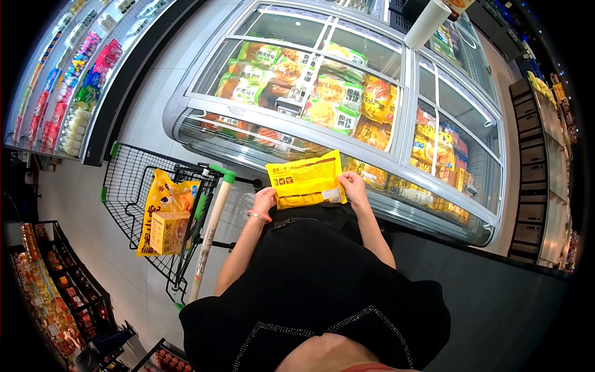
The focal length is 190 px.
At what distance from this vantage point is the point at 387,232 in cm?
101.8

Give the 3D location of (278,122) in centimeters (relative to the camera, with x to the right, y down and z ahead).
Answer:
(-4.8, -18.9, 54.6)

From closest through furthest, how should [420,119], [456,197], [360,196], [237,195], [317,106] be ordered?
[360,196], [456,197], [317,106], [420,119], [237,195]

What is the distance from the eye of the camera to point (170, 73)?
4.756 feet

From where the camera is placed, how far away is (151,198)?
0.528m

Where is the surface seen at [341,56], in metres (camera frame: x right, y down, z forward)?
(0.231, -0.635, 0.756)

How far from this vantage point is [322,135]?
1.809 ft

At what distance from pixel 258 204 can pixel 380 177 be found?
0.758 m

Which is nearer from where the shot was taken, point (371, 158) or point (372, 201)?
point (371, 158)

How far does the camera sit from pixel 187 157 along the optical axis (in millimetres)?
1356

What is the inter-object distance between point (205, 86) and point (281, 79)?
0.369m

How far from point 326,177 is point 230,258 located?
33.0cm

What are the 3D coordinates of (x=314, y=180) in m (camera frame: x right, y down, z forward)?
(0.056, -0.014, 0.524)

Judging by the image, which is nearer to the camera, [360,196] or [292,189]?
[360,196]

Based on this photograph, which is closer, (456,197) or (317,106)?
(456,197)

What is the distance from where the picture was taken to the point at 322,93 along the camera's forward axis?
0.817 meters

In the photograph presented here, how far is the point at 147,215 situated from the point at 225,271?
0.383 metres

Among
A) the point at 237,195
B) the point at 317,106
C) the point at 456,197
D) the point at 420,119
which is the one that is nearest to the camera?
the point at 456,197

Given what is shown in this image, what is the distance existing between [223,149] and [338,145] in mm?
464

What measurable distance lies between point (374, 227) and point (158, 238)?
66.1cm

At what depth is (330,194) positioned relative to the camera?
0.535 metres

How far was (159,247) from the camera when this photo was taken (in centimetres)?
50.8

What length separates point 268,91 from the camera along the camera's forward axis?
34.05 inches
